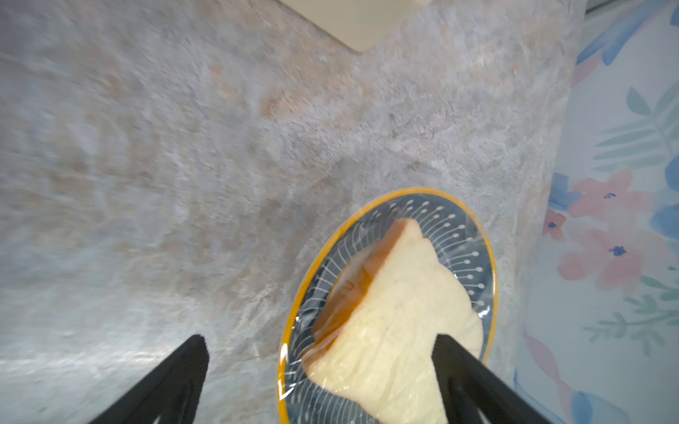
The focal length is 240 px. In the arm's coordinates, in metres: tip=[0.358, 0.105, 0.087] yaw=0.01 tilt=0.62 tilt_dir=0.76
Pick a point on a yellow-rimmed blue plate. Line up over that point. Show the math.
Yellow-rimmed blue plate: at (434, 193)
Spot straight below the gripper: (274, 282)
Gap right in the picture ≈ 0.115 m
Gap up in the picture ≈ 0.060 m
Picture right, in the arm's axes = (cos(yaw), sin(yaw)) = (cos(0.01), sin(0.01)) = (1.000, 0.010)
Picture up, in the arm's axes = (-sin(yaw), cos(yaw)) = (-0.010, 1.000)
Move = gap right × picture right + gap up × picture up = 0.115 × (1.000, 0.010) + 0.060 × (-0.010, 1.000) = (0.114, 0.061) m
Goal = tip + move = (0.358, 0.105) + (0.114, 0.061) = (0.472, 0.166) m
Length of the move = √(0.114² + 0.061²) = 0.129 m
Lined up to begin with (within 0.02 m)? 0.129 ≥ 0.02, so no
